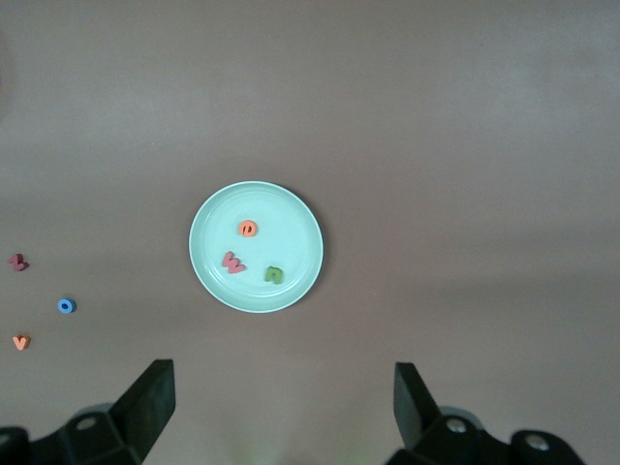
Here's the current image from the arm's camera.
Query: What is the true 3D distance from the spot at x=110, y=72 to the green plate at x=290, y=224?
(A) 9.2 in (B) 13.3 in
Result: (B) 13.3 in
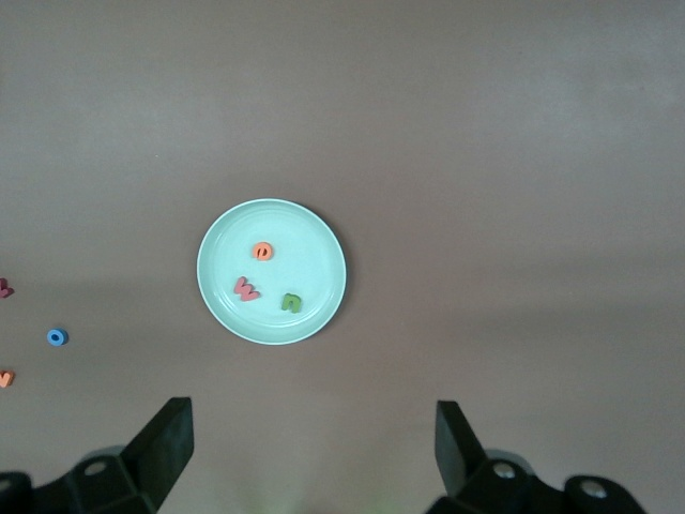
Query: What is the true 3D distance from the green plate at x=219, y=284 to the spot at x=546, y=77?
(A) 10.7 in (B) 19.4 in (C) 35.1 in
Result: (B) 19.4 in
